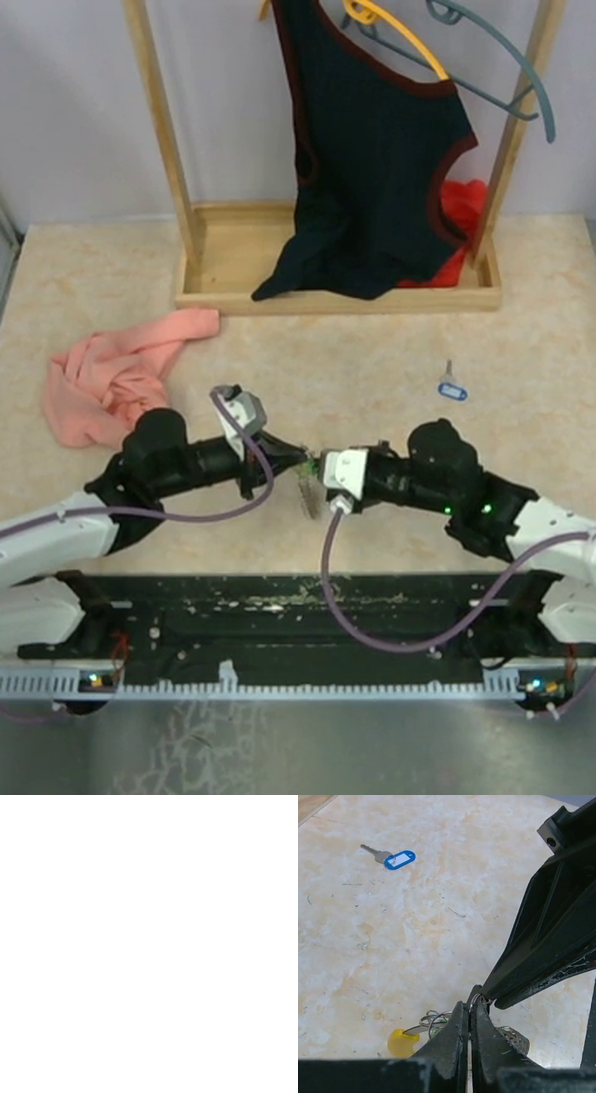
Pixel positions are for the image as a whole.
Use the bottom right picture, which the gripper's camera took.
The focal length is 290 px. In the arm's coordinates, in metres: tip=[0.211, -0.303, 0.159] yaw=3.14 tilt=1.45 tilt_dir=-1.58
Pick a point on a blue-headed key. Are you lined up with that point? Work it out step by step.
Blue-headed key: at (389, 858)
Going straight down, the gripper lands at: (461, 1078)
Offset right in the image ≈ -0.108 m
Offset up in the image ≈ 0.290 m
Image right, in the arm's axes = (cos(yaw), sin(yaw)) = (cos(3.14), sin(3.14)) = (-1.000, 0.002)
Image up, in the arm's axes = (-sin(yaw), cos(yaw)) = (-0.002, -1.000)
Move = offset right * image right + offset up * image up = -0.108 * (-1.000, 0.002) + 0.290 * (-0.002, -1.000) = (0.107, -0.290) m
Target = tip + move = (0.211, -0.303) + (0.107, -0.290) = (0.318, -0.593) m
Length of the move = sqrt(0.107^2 + (-0.290)^2) = 0.309 m
Lined up (within 0.02 m)? 0.309 >= 0.02, so no
